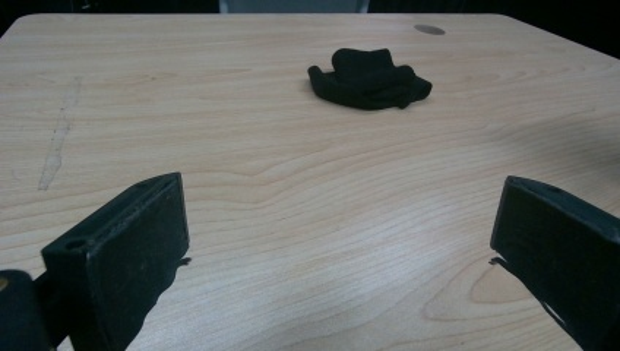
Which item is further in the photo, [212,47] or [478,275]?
[212,47]

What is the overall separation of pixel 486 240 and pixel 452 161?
75 millimetres

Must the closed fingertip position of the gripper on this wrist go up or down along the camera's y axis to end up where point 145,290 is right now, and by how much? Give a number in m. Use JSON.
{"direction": "down", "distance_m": 0.018}

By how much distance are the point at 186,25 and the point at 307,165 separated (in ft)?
1.03

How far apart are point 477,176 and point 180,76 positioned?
276 mm

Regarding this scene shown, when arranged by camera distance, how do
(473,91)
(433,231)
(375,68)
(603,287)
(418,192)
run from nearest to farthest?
1. (603,287)
2. (433,231)
3. (418,192)
4. (375,68)
5. (473,91)

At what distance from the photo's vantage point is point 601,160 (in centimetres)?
26.6

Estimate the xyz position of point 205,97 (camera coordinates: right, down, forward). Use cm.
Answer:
(-9.3, -7.0, 28.0)

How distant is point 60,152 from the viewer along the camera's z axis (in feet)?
0.69

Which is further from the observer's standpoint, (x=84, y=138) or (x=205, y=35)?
(x=205, y=35)

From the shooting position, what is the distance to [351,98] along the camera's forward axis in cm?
28.6

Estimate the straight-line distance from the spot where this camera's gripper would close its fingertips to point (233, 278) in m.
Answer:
0.08

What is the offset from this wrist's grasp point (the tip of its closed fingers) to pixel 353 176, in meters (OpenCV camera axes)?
(0.020, -0.007, 0.106)

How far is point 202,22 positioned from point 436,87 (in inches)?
12.49

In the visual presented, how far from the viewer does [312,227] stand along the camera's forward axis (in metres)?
0.18

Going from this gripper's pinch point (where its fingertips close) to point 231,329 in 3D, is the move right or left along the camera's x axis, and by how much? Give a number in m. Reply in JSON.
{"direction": "left", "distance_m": 0.043}

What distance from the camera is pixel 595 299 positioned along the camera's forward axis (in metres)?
0.06

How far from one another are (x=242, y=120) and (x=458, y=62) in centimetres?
30.7

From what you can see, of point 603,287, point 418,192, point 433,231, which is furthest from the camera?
point 418,192

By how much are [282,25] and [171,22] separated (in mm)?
149

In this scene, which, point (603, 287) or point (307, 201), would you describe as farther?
point (307, 201)

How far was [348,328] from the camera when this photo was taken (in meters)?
0.14

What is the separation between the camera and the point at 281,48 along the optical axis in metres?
0.39

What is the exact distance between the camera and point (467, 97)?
0.33 m

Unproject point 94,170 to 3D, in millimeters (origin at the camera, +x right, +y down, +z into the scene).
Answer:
(-138, -4, 201)

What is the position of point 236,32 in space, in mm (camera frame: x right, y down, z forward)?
(-97, -187, 413)

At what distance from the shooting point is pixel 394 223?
0.627ft
